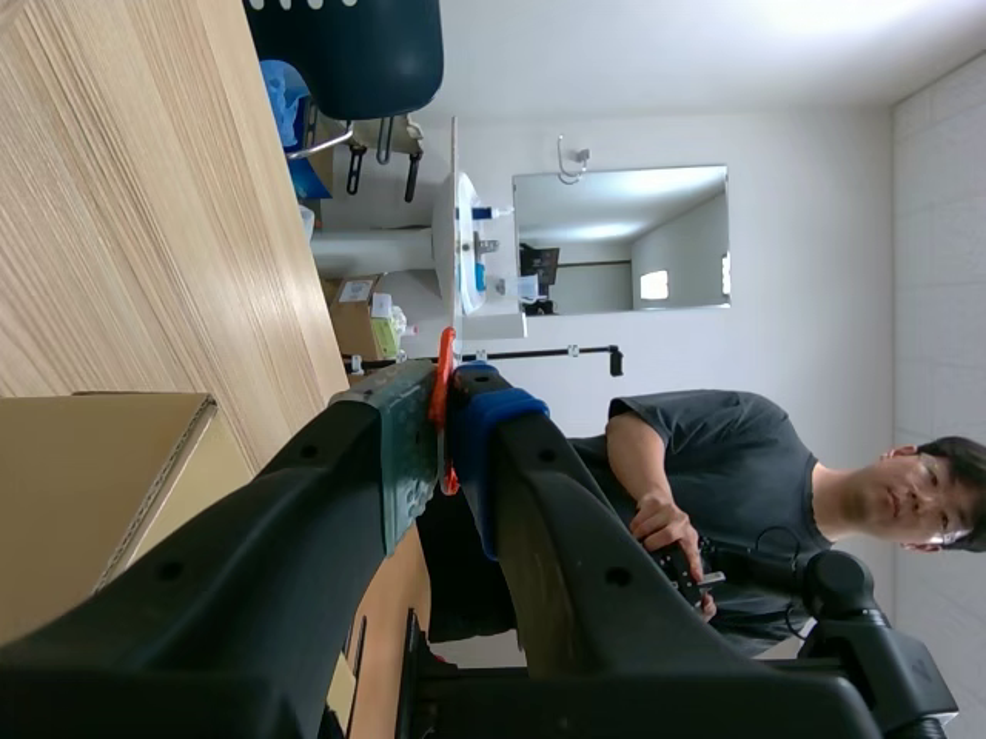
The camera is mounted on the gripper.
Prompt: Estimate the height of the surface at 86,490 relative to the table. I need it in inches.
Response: 3.5 inches

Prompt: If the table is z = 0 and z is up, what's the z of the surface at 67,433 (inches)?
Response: 3.0 inches

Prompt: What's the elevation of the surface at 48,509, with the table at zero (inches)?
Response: 3.3 inches

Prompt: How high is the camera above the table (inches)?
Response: 7.4 inches

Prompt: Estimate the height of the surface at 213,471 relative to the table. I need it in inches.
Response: 4.2 inches

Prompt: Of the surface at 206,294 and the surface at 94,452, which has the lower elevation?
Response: The surface at 206,294

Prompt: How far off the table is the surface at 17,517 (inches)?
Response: 3.1 inches

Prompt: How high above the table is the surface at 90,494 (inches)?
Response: 3.6 inches

